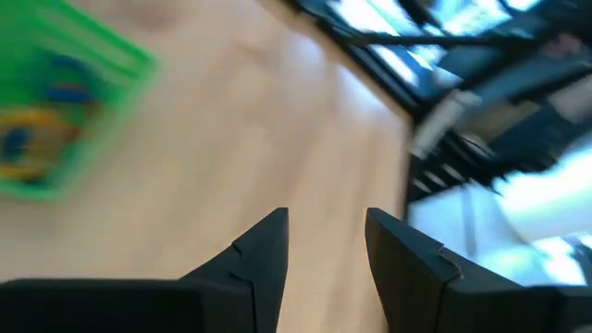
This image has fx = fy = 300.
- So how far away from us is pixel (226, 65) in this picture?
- roughly 39.6 centimetres
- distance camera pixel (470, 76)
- roughly 56.5 centimetres
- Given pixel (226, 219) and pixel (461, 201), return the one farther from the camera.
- pixel (461, 201)
